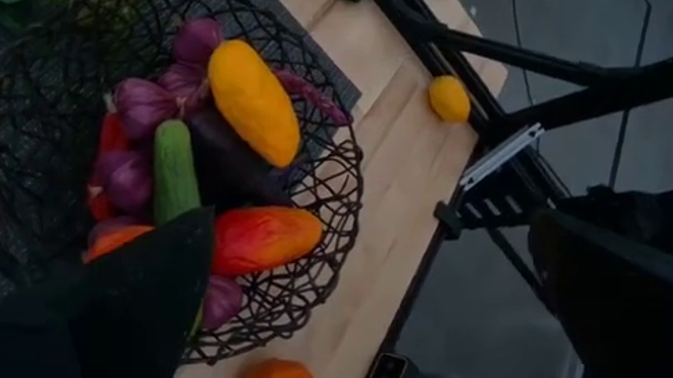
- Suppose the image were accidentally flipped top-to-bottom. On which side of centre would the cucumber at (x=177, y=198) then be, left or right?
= left
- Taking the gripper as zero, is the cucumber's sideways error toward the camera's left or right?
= left
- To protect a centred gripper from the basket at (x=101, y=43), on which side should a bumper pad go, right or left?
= left
